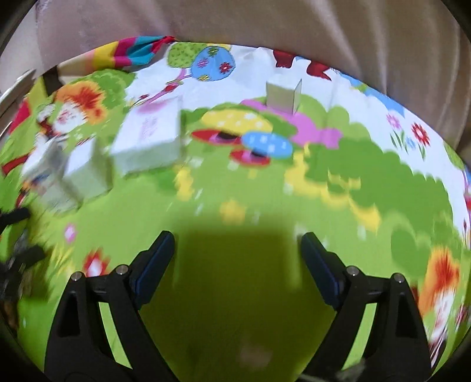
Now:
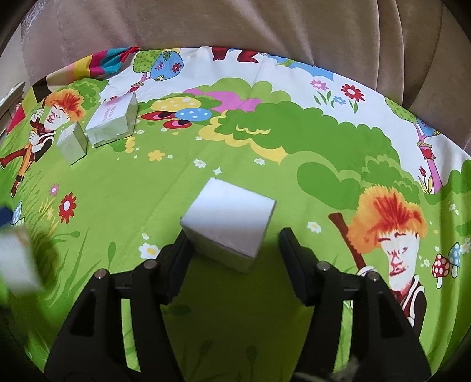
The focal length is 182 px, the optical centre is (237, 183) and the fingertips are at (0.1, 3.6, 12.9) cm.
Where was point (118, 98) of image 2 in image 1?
[155, 102]
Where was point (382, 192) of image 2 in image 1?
[440, 254]
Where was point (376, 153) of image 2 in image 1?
[439, 210]
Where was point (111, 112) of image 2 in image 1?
[150, 129]
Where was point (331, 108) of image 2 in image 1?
[406, 153]
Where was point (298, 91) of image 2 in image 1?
[375, 127]
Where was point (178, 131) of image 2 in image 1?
[256, 172]
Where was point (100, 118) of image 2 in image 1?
[135, 136]
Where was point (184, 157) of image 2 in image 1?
[277, 219]
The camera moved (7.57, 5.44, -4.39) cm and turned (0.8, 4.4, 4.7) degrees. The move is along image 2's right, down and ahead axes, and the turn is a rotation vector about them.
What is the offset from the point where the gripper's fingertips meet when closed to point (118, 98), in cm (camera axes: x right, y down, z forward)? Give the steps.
Match in image 1: (155, 102)
Lens distortion: too large to triangulate
Depth ≈ 21.7 cm
Right of the camera ≈ -18.7 cm
Down from the camera ≈ -13.4 cm
From the fingertips = (right, down, depth) − fingertips = (-18.7, -13.4, 21.7) − (0.1, 3.6, 12.9) = (-18.8, -17.0, 8.8) cm
Between the fingers? no
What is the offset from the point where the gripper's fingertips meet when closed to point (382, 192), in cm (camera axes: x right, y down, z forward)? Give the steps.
Match in image 1: (440, 254)
Lens distortion: too large to triangulate
Depth ≈ 14.9 cm
Right of the camera ≈ 15.5 cm
Down from the camera ≈ 1.0 cm
From the fingertips = (right, down, depth) − fingertips = (15.5, 1.0, 14.9) − (0.1, 3.6, 12.9) = (15.4, -2.6, 2.0) cm
Between the fingers? no
